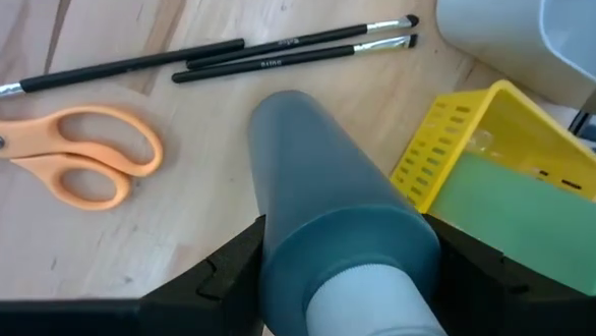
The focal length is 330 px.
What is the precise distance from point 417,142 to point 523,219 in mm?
87

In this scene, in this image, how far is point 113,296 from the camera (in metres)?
0.212

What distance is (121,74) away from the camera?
6.69 inches

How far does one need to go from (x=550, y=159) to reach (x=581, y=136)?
0.074m

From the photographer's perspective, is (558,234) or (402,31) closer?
(558,234)

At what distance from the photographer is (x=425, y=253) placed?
3.04 inches

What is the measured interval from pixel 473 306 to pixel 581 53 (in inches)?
11.46

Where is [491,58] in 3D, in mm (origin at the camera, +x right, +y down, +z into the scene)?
(122, -69, 201)

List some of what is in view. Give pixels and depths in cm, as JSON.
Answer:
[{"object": "grey paint bottle", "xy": [339, 252], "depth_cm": 7.3}]

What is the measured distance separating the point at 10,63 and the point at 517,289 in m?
0.210

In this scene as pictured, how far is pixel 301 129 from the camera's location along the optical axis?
13.2cm

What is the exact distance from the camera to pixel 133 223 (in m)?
0.198

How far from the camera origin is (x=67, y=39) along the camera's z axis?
0.159 m

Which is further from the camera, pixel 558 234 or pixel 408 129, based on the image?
pixel 408 129

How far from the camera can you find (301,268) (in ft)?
0.242

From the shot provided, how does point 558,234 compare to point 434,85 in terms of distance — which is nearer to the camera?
point 558,234

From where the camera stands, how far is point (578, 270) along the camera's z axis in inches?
4.91

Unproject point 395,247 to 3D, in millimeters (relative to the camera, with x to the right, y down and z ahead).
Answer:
(22, 18, 75)
